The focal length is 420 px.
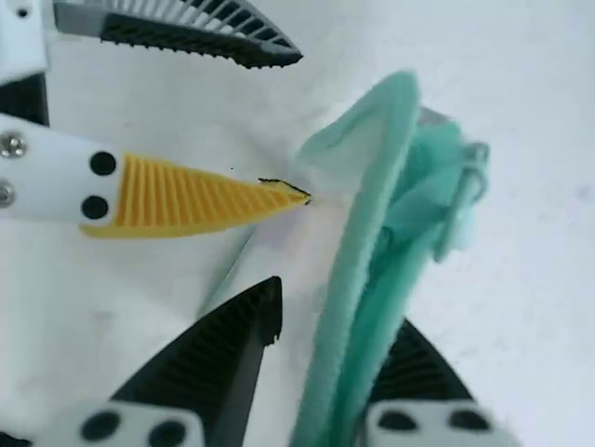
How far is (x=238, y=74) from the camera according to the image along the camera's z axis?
0.800 feet

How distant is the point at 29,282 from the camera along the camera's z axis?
0.242m

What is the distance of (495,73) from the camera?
0.273 metres

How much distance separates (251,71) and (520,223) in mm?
208

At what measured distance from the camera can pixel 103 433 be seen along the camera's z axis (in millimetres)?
70

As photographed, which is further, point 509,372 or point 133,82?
point 509,372

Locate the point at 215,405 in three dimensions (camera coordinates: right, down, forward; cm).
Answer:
(-1.8, 3.5, 8.2)

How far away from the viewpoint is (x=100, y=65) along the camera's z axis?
0.754 ft

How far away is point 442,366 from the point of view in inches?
4.05

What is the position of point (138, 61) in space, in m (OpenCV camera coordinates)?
(-0.094, -0.090, 0.233)

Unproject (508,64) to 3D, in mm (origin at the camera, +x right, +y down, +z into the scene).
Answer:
(130, -103, 274)

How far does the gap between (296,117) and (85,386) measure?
0.208 meters

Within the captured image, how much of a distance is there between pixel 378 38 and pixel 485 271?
0.173m

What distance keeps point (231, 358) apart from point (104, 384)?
20.7 centimetres

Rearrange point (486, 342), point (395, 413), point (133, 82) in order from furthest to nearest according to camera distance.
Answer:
point (486, 342)
point (133, 82)
point (395, 413)

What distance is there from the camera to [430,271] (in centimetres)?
28.8

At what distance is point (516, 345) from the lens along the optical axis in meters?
0.313

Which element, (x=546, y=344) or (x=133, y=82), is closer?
(x=133, y=82)

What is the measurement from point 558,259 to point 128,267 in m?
0.294

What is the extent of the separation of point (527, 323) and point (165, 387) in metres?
0.299

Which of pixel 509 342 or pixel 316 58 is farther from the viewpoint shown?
pixel 509 342

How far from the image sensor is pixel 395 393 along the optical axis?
3.66 inches

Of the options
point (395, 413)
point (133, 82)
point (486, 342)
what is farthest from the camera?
point (486, 342)
